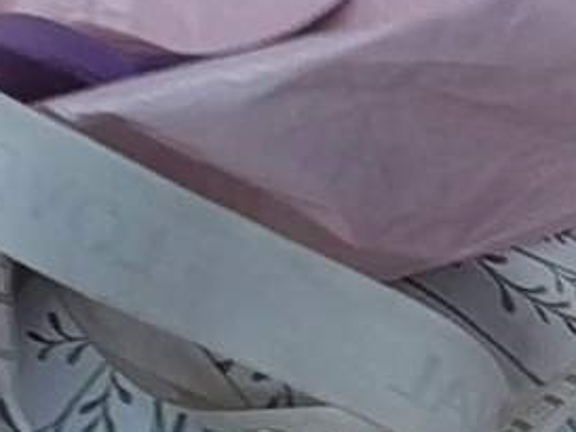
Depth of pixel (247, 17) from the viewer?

Pixel (247, 17) sits about 12 centimeters away.

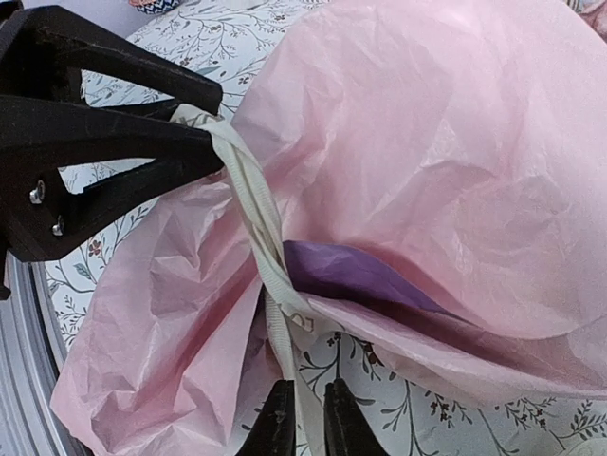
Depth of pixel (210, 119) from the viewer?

Pixel (210, 119) sits about 11 centimeters away.

